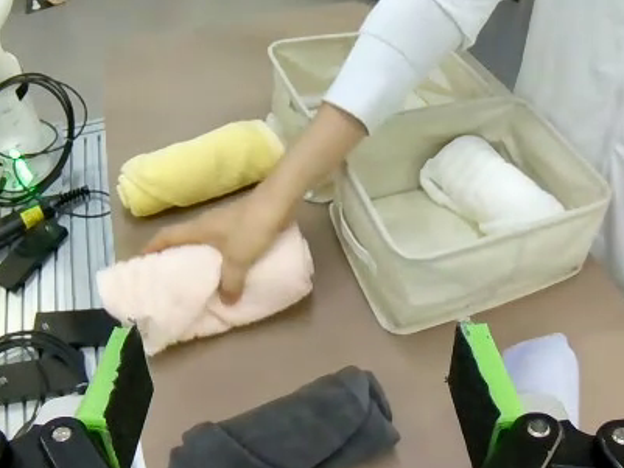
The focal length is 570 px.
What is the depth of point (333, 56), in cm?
87.9
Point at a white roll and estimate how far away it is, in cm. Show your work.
Location: (484, 184)
Edges: (467, 219), (513, 164)
Span in the image = sqrt((513 - 467)^2 + (219 - 164)^2) = 72 px
Actual span ≈ 9.3 cm
Depth = focal length * actual span / span in the image = 570 * 9.3 / 72 = 73.6 cm
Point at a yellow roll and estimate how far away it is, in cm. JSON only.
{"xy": [196, 165], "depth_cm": 73.2}
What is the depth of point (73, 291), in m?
0.832
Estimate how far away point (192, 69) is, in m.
1.037
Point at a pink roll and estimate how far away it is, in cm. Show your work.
Location: (196, 289)
Edges: (111, 315), (311, 261)
Span in the image = sqrt((311 - 111)^2 + (315 - 261)^2) = 207 px
Actual span ≈ 22.5 cm
Depth = focal length * actual span / span in the image = 570 * 22.5 / 207 = 62.0 cm
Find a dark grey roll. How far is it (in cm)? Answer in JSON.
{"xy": [282, 436], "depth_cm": 45.6}
